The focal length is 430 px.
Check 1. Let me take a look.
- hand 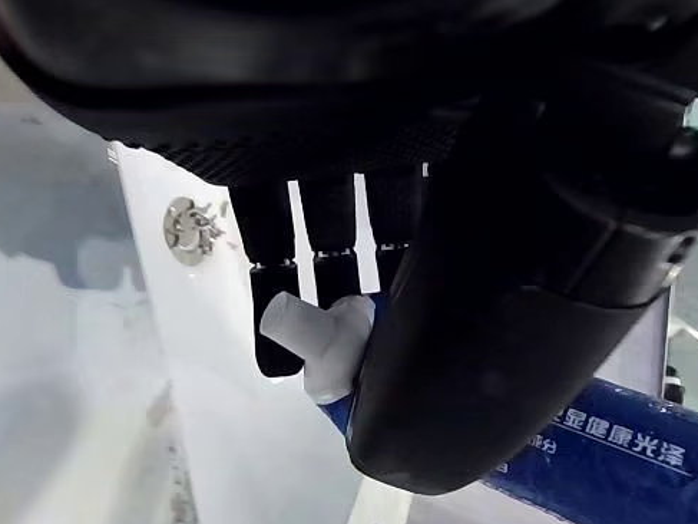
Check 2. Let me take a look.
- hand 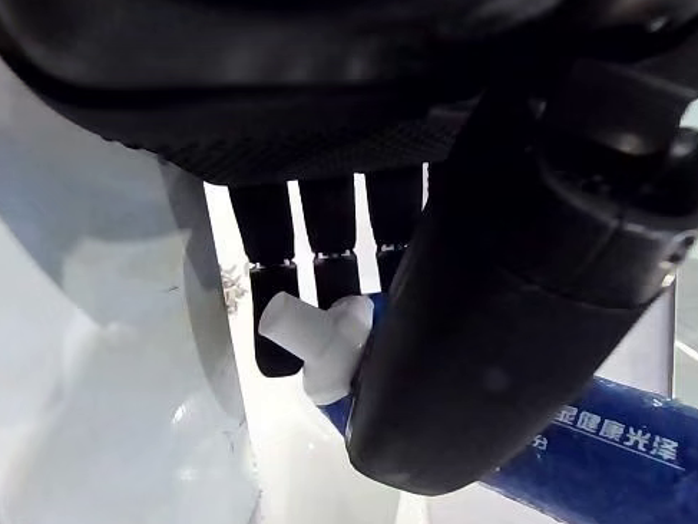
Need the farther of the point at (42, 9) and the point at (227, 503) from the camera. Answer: point at (227, 503)
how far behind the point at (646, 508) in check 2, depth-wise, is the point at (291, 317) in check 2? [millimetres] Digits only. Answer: 35
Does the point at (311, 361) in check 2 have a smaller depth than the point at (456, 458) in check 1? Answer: No
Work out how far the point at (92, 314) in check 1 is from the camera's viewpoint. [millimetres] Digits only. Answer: 176
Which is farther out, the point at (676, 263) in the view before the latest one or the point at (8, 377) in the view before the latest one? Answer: point at (8, 377) in the view before the latest one
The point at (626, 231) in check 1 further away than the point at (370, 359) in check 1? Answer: No
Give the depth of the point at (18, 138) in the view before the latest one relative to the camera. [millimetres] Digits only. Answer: 153
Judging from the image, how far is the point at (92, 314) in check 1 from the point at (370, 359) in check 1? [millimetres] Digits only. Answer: 151
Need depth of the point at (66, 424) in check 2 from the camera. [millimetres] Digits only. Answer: 79
